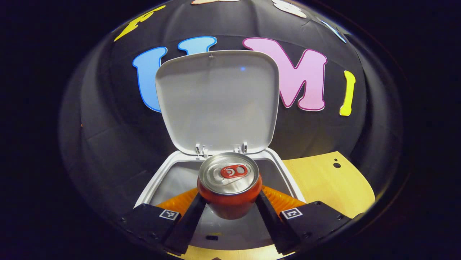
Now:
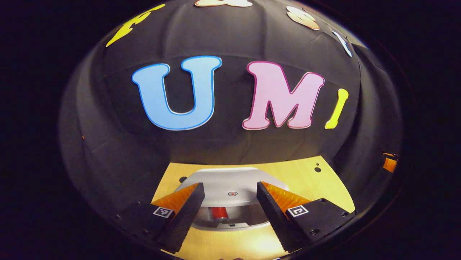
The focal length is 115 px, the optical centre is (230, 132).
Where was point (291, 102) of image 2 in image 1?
[298, 78]
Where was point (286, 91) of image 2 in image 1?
[289, 65]
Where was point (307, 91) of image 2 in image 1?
[311, 68]
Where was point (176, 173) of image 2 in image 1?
hidden
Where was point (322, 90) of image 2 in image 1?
[327, 69]
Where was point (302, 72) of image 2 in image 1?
[301, 49]
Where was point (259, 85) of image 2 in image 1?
hidden
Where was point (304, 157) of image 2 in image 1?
[319, 153]
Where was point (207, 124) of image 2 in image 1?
hidden
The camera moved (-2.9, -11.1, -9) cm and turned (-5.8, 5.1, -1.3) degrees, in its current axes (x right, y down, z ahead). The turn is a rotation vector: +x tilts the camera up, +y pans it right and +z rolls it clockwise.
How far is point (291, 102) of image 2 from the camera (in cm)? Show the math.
Same point in image 1: (298, 78)
Lens distortion: too large to triangulate
Depth ≈ 41.8 cm
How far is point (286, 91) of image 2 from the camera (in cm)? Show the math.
Same point in image 1: (289, 65)
Lens distortion: too large to triangulate
Depth ≈ 38.7 cm
